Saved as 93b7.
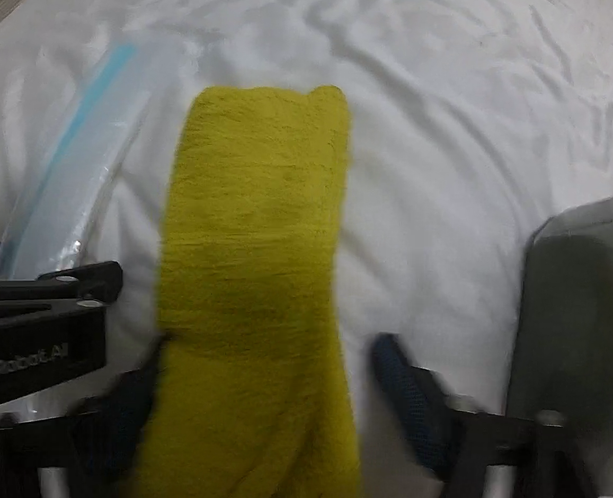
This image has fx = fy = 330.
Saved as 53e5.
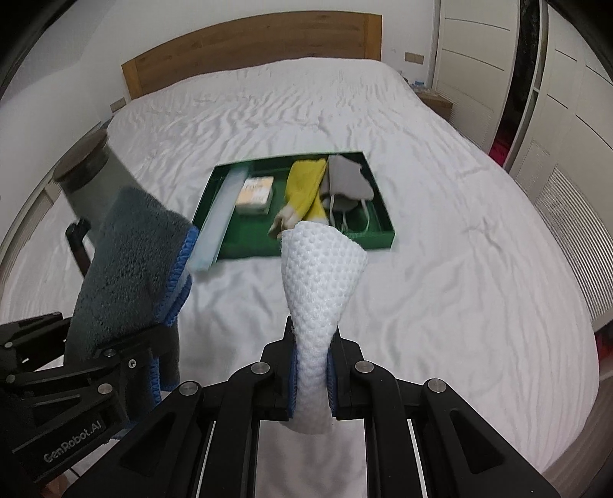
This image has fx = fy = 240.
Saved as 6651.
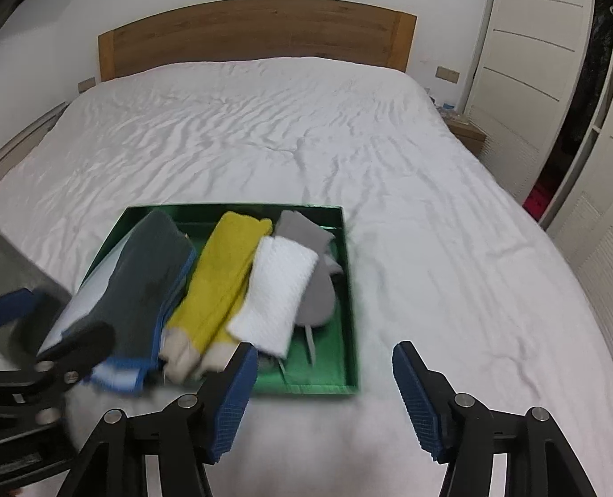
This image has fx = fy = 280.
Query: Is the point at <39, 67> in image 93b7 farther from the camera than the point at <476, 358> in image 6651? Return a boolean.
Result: false
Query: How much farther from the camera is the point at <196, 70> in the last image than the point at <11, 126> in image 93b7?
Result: 0.773 m
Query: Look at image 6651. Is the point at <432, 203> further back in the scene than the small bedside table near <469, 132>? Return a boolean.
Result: false
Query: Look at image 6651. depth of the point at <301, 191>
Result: around 0.390 m
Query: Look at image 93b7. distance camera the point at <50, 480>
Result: around 0.044 m
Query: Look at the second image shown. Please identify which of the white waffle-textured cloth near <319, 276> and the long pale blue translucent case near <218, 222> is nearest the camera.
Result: the white waffle-textured cloth
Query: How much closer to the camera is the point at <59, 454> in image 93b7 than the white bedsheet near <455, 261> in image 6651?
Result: 0.255 m
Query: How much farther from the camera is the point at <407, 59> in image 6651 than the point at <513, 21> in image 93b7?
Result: 0.995 m
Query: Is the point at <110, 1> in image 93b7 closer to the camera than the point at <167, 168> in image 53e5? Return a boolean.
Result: true
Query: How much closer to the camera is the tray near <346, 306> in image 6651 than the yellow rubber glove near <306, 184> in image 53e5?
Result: 0.171 m
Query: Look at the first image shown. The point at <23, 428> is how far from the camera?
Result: around 0.048 m
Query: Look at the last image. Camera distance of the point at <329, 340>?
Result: around 0.233 m
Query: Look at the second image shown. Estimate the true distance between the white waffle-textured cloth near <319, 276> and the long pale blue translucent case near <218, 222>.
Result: around 0.329 m
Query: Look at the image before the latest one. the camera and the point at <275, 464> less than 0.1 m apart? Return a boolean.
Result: false
